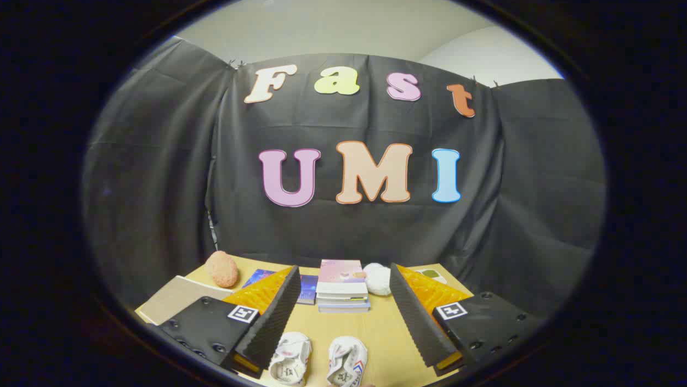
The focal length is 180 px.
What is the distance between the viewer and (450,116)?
78.8 centimetres

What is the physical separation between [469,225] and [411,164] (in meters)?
0.51

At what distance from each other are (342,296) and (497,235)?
91.5cm

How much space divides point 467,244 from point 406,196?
50.3 cm

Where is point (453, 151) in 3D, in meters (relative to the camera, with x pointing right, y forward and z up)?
(0.579, 0.805, 0.263)

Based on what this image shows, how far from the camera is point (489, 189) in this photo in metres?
0.77

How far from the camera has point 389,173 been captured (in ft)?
2.70

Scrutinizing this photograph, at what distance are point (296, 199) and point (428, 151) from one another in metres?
0.71

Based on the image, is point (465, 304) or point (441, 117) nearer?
point (465, 304)

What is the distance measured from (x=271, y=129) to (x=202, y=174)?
473 mm

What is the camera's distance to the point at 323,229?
33.19 inches

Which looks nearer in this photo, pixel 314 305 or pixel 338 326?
pixel 338 326

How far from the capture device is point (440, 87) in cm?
77.3

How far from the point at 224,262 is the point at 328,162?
66.6 cm

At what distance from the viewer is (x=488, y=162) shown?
753 millimetres

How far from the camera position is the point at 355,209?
2.747ft

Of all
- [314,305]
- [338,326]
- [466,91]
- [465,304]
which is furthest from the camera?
[466,91]

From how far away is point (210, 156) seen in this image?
785 mm

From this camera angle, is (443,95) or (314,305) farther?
(443,95)

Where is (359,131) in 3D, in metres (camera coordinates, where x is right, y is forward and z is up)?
(0.076, 0.805, 0.337)

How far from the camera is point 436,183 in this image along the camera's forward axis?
0.83 metres

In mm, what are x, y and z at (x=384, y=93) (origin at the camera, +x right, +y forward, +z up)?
(208, 791, 607)

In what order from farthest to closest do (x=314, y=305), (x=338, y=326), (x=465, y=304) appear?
(x=314, y=305), (x=338, y=326), (x=465, y=304)
